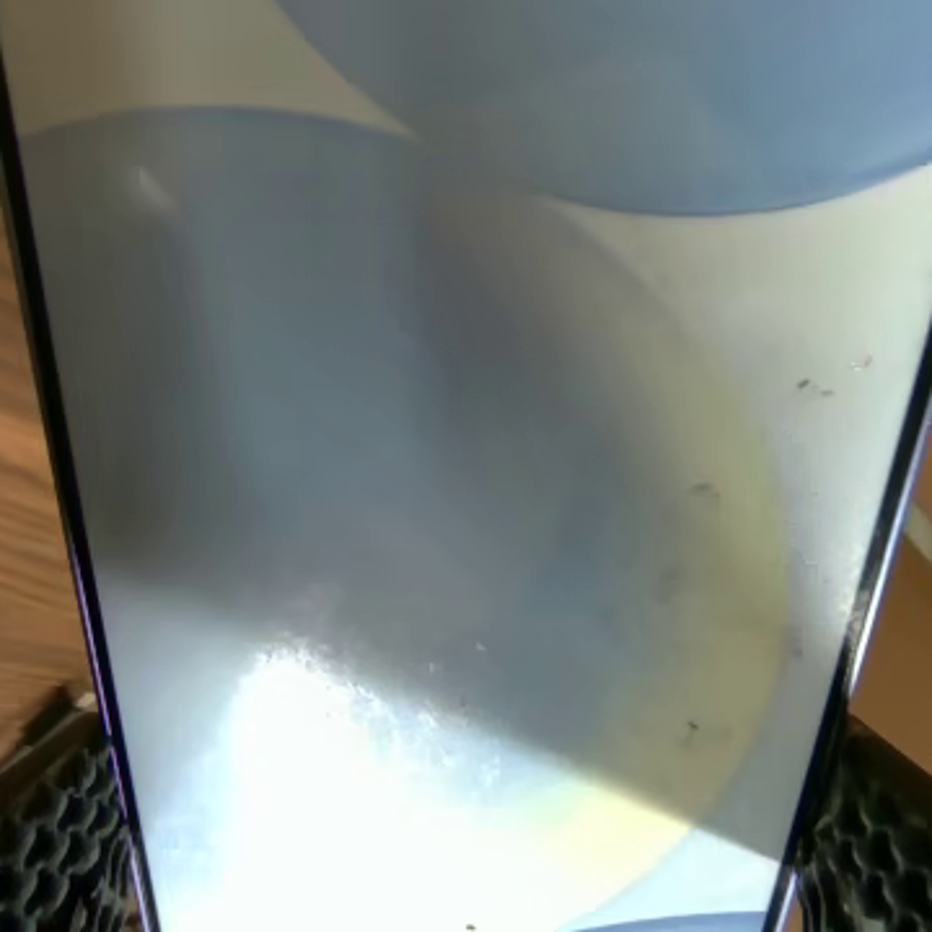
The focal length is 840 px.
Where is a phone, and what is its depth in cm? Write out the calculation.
Pixel: (490, 267)
Edges: (55, 466), (912, 466)
Apparent span = 912 − 55 = 857 px
Physical span ≈ 7.3 cm
Depth = focal length × physical span ÷ apparent span = 840 × 7.3 ÷ 857 = 7.2 cm
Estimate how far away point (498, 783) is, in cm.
8.6
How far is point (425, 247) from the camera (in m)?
0.065
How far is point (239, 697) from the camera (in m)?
0.082
